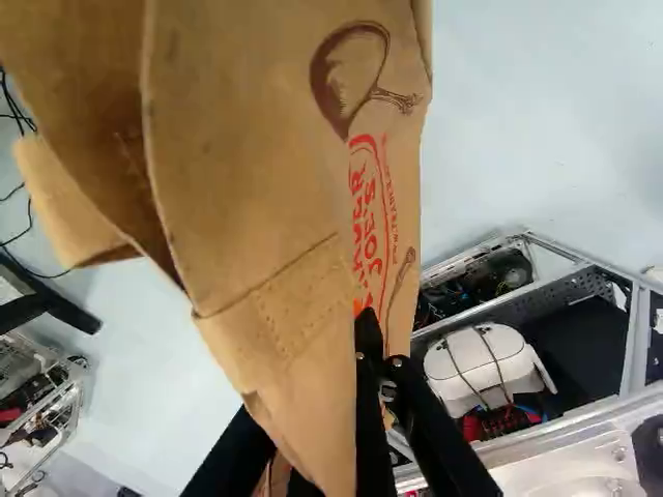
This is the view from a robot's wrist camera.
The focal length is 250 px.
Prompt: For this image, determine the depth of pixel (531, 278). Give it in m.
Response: Maybe 0.636 m.

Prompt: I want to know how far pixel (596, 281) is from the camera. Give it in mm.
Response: I'd estimate 431 mm.

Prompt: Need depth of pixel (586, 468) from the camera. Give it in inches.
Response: Around 9.8 in.

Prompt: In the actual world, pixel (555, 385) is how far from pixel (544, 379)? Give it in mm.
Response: Roughly 19 mm in a straight line.

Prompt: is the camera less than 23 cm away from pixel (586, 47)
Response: no

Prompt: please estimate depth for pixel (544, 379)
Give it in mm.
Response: Depth: 387 mm.

